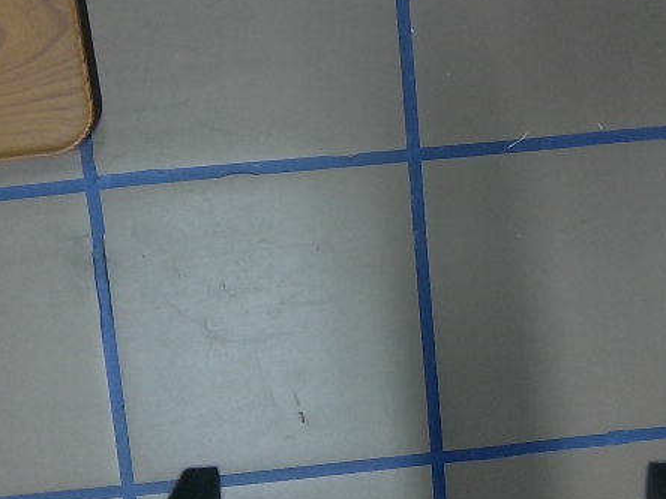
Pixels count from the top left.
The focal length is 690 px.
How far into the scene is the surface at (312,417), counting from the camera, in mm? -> 546 millimeters
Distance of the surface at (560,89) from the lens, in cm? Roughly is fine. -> 51 centimeters
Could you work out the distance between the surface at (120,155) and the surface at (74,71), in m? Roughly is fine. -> 0.07 meters
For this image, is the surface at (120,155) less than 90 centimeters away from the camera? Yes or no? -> Yes
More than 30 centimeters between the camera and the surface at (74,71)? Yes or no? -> Yes
